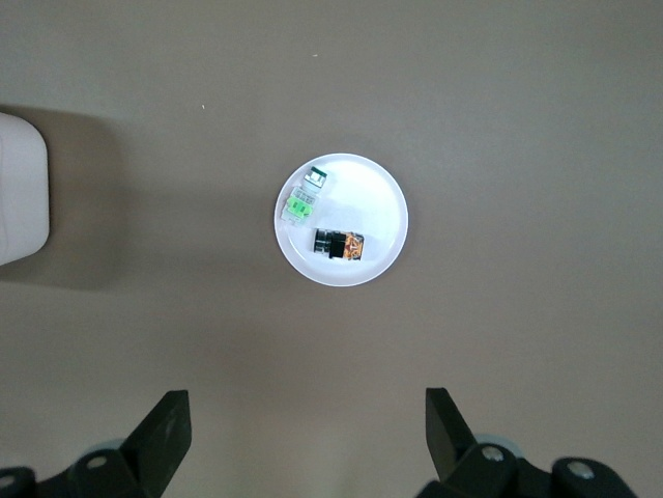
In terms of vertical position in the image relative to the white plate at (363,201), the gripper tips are further down.
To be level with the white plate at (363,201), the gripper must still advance 408 millimeters.
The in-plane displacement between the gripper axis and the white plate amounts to 56 millimeters right and 81 millimeters up.
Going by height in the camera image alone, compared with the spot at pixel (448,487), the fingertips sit higher.
